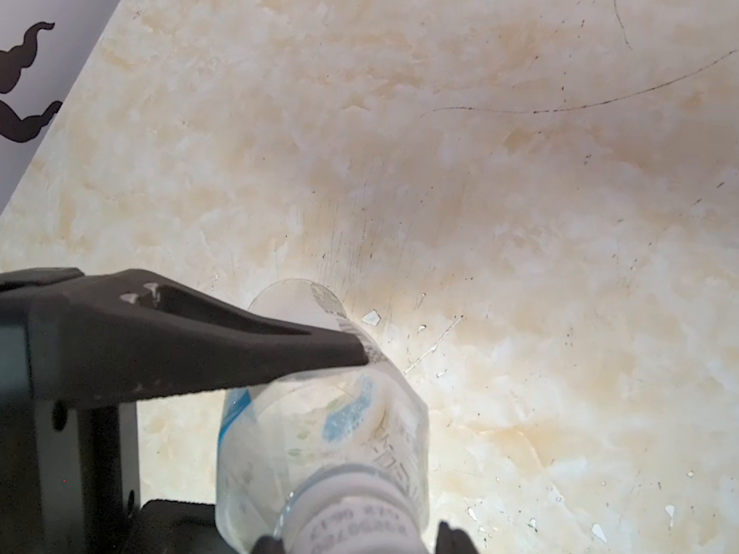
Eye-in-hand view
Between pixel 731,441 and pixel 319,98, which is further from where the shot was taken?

I think pixel 319,98.

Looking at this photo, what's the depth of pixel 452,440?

Roughly 13.1in from the viewpoint.

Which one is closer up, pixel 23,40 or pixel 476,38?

Pixel 476,38 is the nearer one.

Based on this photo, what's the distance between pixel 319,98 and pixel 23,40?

Straight line: 15.0in.

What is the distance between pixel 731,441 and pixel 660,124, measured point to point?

I'd say 7.7in.

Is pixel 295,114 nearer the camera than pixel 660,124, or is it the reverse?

Pixel 660,124 is closer.

